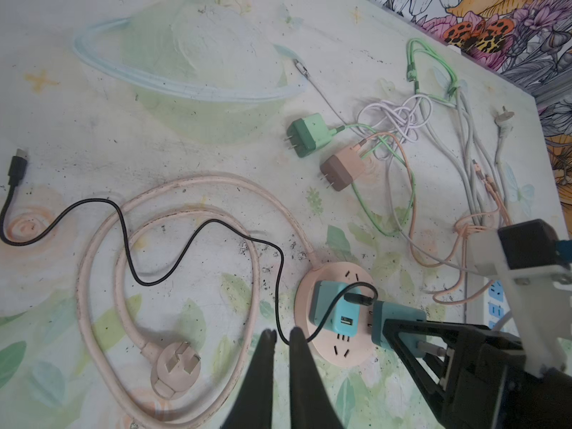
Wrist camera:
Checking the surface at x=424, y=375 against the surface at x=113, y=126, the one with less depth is the surface at x=424, y=375.
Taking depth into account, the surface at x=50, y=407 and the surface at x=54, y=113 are 23.3 cm apart.
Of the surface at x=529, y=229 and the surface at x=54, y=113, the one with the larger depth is the surface at x=54, y=113.
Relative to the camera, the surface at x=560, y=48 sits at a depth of 56.1 cm.
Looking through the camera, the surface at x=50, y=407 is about 18.6 cm away.
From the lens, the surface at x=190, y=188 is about 25.6 cm away.
